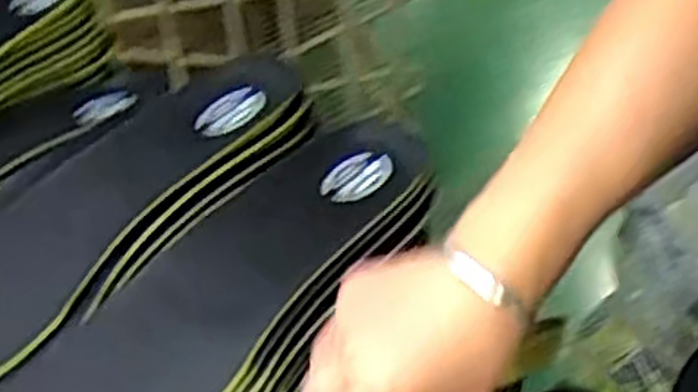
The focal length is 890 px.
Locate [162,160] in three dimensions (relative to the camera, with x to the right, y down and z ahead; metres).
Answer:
(-0.124, -0.023, 0.615)

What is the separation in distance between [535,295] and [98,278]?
10.78 inches

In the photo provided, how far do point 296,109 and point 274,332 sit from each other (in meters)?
0.177

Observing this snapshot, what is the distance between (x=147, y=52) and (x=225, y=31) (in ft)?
0.535

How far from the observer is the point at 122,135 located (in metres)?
0.615

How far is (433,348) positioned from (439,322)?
0.040 feet

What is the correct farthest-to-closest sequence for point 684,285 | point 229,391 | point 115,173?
point 684,285 → point 115,173 → point 229,391

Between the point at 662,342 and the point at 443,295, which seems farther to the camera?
the point at 662,342

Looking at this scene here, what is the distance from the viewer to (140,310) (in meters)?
0.497

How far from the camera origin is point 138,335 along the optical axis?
1.597 ft

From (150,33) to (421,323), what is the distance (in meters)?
1.465

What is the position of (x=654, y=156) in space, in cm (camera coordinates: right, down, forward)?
(12.8, -1.7, 36.3)

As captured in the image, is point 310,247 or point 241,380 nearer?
point 241,380

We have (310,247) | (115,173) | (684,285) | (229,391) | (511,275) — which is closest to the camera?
(511,275)

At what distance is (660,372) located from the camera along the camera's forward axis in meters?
1.390

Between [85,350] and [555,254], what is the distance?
26.6cm

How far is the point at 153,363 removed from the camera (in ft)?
1.553

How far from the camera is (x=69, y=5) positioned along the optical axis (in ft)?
2.529

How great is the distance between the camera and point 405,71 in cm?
202.1

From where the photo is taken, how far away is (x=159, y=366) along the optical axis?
0.471 meters

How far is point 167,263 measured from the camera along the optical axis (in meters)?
0.509

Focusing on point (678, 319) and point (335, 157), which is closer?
point (335, 157)

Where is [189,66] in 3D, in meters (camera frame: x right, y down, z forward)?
(-0.311, -0.255, 1.812)
